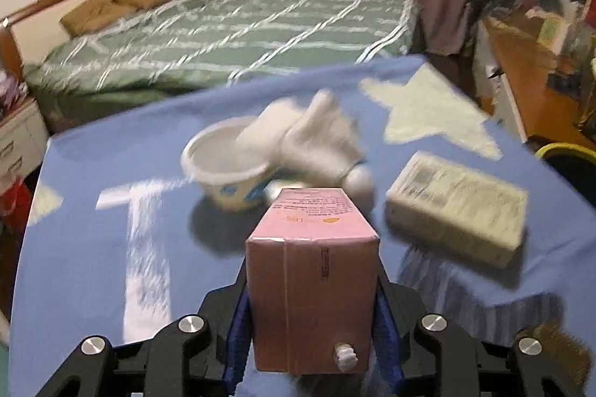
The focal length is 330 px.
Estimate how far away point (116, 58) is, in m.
1.351
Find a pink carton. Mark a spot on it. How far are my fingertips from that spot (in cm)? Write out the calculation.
Where the fingertips would meet: at (305, 267), depth ~ 13.1 cm
Pink carton: at (312, 284), depth ~ 9.0 cm
Forward = object depth - fingertip depth = 9.0 - 13.1 = -4.1 cm
Right of the fingertips ~ 0.2 cm
Down from the fingertips ~ -0.6 cm
Straight-line distance = sqrt(forward**2 + right**2 + down**2) = sqrt((-4.1)**2 + 0.2**2 + (-0.6)**2) = 4.1 cm
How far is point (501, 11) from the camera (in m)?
1.670
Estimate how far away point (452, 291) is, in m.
0.222
